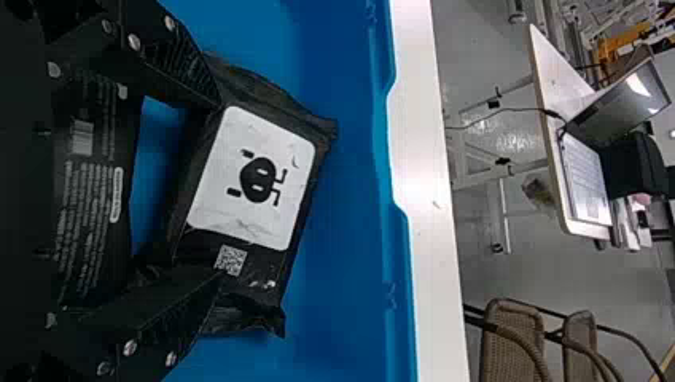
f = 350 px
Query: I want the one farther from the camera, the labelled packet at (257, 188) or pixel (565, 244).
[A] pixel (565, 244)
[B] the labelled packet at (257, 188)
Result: [A]
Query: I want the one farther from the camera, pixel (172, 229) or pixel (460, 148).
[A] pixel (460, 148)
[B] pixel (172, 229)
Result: [A]
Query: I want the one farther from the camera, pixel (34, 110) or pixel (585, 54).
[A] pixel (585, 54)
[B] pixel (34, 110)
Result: [A]
